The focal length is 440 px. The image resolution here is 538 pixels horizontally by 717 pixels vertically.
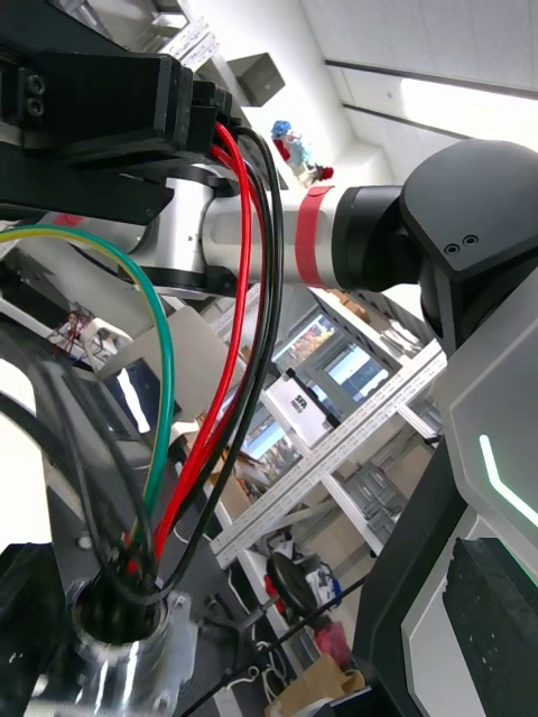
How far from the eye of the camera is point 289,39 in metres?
3.801

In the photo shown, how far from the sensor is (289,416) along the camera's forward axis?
2957mm

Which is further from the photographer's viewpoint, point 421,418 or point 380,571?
point 421,418

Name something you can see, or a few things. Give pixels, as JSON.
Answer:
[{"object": "metal socket", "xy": [122, 655]}]

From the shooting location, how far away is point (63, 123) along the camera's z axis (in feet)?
0.443

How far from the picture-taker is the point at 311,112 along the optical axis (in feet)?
13.642

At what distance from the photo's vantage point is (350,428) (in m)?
2.031

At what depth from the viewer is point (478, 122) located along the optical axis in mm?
3125

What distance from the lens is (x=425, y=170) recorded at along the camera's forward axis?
12.60 inches

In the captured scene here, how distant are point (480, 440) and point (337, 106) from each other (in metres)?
4.805

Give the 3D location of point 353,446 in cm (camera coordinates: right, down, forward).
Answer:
(40.7, 41.4, 202.8)

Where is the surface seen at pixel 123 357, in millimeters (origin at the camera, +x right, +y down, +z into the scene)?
(-600, 4, 1867)

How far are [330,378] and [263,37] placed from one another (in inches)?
115.40

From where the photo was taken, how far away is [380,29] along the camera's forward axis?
10.810ft

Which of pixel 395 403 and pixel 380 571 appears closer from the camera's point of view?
pixel 380 571

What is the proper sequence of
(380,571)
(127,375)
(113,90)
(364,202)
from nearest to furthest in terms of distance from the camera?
1. (113,90)
2. (380,571)
3. (364,202)
4. (127,375)

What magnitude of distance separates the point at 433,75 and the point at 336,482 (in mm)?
3000

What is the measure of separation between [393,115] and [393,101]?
164 mm
